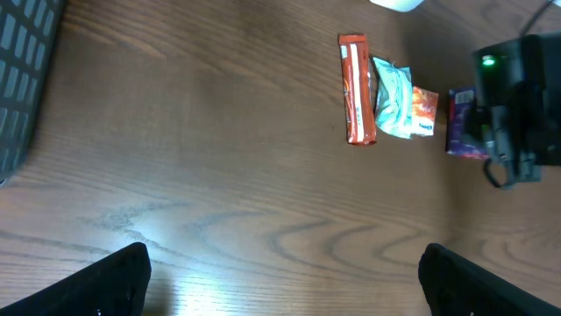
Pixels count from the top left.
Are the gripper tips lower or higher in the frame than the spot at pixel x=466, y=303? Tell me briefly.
In the frame, the gripper tips appear higher than the spot at pixel x=466, y=303.
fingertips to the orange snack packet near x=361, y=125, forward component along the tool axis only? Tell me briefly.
Something like 35.4 cm.
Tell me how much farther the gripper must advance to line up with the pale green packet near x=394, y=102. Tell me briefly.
Approx. 37.6 cm.
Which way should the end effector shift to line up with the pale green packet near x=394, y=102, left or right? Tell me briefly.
I'd say right.
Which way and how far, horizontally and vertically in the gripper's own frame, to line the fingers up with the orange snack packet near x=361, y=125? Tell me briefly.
You'd move 12.4 cm to the right and 7.8 cm down.
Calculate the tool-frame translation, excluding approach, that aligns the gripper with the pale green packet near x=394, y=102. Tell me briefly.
Shift 17.9 cm to the right and 4.6 cm down.
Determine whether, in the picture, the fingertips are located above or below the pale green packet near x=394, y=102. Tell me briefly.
The fingertips appear below the pale green packet near x=394, y=102 in the picture.
